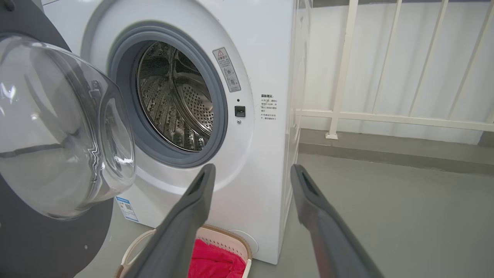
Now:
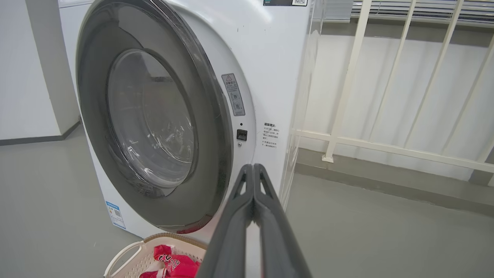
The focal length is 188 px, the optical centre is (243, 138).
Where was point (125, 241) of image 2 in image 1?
[138, 232]
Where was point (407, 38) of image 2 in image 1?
[404, 1]
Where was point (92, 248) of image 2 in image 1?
[108, 242]
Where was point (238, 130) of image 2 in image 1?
[236, 107]
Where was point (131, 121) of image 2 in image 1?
[129, 112]
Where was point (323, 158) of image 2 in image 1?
[327, 136]
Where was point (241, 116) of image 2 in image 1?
[237, 92]
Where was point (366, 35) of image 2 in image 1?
[360, 3]
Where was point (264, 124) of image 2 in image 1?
[261, 96]
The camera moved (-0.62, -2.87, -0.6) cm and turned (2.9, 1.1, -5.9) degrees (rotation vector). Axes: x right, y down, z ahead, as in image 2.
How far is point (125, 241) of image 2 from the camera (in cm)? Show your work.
In image 1: (138, 232)
Lens distortion: small
Corrected for the turn = (138, 232) rotated by (-2.9, -1.1, 5.9) degrees = (120, 233)
Parallax in y = 233 - 241 = -8 px, too small to triangulate
Depth ≈ 65.2 cm
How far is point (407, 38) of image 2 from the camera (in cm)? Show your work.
In image 1: (404, 1)
Lens distortion: too large to triangulate
Depth ≈ 90.2 cm
